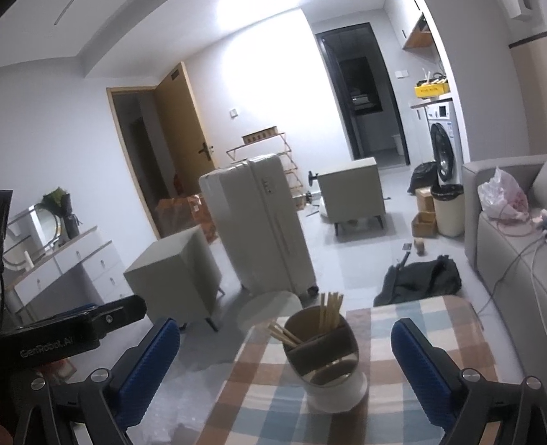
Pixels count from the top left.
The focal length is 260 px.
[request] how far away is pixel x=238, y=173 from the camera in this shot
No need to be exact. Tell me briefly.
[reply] The depth at pixel x=238, y=173 is 1.0 m.
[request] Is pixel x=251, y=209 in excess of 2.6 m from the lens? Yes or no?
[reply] no
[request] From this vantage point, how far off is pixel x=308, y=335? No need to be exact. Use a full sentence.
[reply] In this image, the depth of pixel x=308, y=335 is roughly 0.4 m.
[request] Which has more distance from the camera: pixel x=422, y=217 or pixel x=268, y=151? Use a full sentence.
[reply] Of pixel x=268, y=151 and pixel x=422, y=217, the camera is farther from pixel x=268, y=151.
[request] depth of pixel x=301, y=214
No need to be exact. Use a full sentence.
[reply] In this image, the depth of pixel x=301, y=214 is roughly 2.6 m.
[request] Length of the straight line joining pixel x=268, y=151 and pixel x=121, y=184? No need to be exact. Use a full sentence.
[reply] A straight line from pixel x=268, y=151 to pixel x=121, y=184 would be 1.6 m long.
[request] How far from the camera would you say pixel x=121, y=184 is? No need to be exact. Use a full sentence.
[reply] The estimated depth of pixel x=121, y=184 from the camera is 2.3 m.
